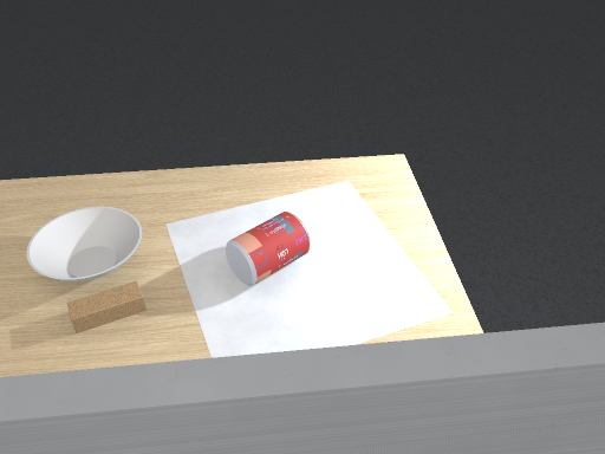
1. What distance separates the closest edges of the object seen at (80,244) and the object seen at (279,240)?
12.8 cm.
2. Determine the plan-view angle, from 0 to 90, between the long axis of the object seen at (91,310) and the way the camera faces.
65 degrees.
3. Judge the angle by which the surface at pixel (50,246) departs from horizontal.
44 degrees.
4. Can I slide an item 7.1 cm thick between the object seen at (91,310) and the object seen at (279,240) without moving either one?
Yes.
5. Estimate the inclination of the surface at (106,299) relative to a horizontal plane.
0 degrees.
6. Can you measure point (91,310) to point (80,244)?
16.8 cm.
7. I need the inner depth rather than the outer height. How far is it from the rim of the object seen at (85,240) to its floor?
4.3 cm.
